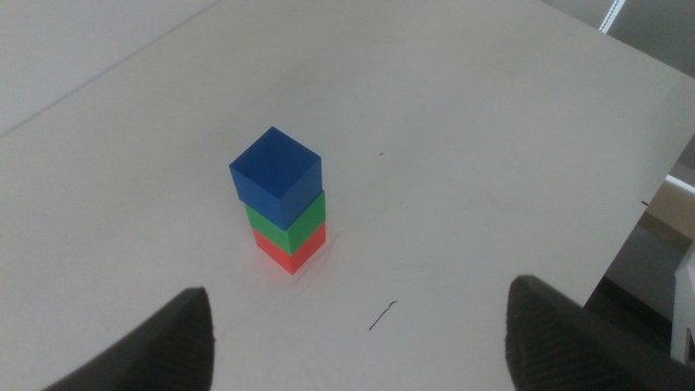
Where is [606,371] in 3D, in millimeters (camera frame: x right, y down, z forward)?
(39, 27, 77)

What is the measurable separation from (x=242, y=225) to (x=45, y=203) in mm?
229

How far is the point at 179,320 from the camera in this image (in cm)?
10.0

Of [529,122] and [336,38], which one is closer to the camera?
[529,122]

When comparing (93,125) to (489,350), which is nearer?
(489,350)

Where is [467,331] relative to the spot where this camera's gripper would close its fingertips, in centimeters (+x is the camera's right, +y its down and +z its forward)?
(10.4, 9.8, 34.6)

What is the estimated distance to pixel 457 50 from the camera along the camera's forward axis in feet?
2.195

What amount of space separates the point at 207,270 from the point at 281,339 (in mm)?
108

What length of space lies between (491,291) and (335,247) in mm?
163

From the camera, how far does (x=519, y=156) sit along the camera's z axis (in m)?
0.570

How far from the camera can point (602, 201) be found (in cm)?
53.7

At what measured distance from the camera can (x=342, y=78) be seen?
649 millimetres

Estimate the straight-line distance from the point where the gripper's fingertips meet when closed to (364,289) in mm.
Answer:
376

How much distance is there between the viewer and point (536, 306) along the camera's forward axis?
10.1cm

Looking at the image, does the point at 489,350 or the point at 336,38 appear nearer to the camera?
the point at 489,350

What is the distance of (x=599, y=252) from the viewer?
0.504 meters

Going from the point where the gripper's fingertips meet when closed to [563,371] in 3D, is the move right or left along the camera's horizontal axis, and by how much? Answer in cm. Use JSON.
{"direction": "right", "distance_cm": 3.5}

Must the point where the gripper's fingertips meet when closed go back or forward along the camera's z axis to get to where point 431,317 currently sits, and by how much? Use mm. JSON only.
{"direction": "forward", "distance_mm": 353}

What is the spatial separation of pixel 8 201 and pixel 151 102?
0.649 feet

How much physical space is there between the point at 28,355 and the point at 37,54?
12.58 inches

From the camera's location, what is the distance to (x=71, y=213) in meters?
0.547

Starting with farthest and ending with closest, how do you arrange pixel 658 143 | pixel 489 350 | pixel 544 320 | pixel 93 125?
pixel 93 125 → pixel 658 143 → pixel 489 350 → pixel 544 320

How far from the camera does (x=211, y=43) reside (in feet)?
2.269

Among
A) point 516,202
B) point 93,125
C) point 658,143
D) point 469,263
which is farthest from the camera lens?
point 93,125

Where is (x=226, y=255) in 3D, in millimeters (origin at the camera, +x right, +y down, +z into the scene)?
(-132, 60, 513)

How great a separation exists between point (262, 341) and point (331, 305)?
0.073 metres

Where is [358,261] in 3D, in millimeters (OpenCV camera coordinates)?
(6, 65, 506)
